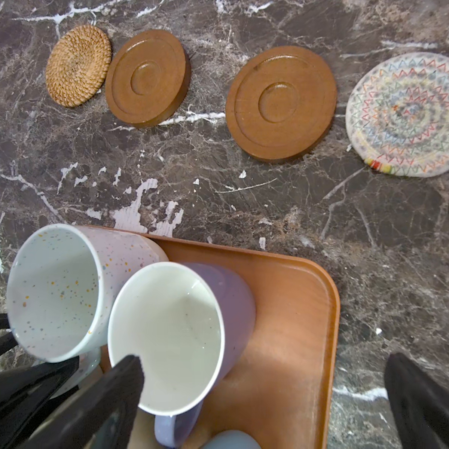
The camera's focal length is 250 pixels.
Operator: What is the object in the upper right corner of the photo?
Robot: It is a flat, round, mat-like object with a multicoloured pattern.
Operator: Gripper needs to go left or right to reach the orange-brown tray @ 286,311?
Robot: To line up with the orange-brown tray @ 286,311, the gripper must shift right.
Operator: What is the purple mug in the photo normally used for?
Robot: Holding hot drinks
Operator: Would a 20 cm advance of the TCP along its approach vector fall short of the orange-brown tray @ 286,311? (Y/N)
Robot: N
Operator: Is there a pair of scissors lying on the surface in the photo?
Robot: No, there is no pair of scissors in the photo.
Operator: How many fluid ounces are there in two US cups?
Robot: 16 US fluid ounces
